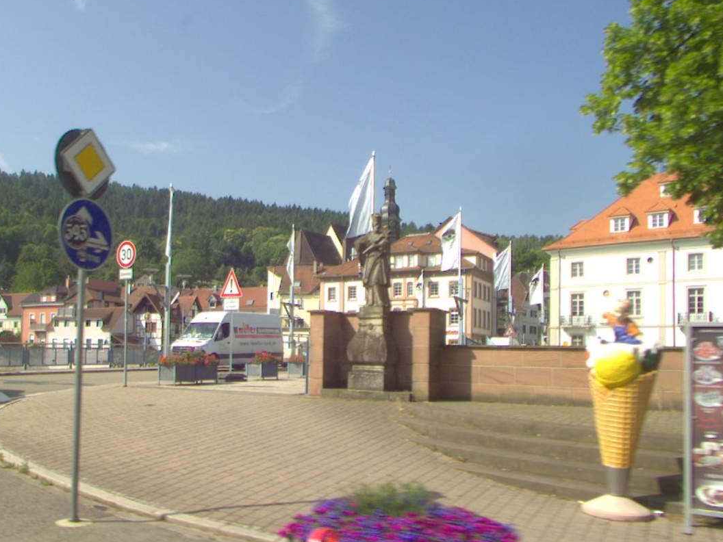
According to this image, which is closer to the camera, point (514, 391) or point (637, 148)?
point (637, 148)

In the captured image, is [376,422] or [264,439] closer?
[264,439]

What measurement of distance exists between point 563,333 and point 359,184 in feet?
136

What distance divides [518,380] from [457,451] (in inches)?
154

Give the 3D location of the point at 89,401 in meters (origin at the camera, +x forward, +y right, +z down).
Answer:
(11.90, -5.11, 2.34)

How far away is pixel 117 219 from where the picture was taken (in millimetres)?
5566

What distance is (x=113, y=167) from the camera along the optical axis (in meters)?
5.72

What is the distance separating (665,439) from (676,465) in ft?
1.45

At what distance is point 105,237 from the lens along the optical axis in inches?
222

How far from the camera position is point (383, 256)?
13227 mm

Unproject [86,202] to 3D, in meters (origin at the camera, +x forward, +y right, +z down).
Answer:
(5.50, -2.34, -0.57)

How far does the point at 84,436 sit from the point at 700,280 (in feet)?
193

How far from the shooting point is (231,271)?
20.3m

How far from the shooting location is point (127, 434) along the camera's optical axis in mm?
8821

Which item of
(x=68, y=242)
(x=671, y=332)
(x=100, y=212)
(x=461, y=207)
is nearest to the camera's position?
(x=68, y=242)

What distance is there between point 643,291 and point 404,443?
186 feet

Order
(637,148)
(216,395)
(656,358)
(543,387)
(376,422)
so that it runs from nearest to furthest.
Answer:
(656,358) → (637,148) → (376,422) → (543,387) → (216,395)

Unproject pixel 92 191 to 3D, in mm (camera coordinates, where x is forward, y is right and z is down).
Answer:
(5483, -2285, -660)

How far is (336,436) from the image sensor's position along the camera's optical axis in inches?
366

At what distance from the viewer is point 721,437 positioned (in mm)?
6236

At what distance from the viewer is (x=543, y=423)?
8955 millimetres

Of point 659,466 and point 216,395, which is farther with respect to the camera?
point 216,395

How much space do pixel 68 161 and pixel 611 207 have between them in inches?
2655
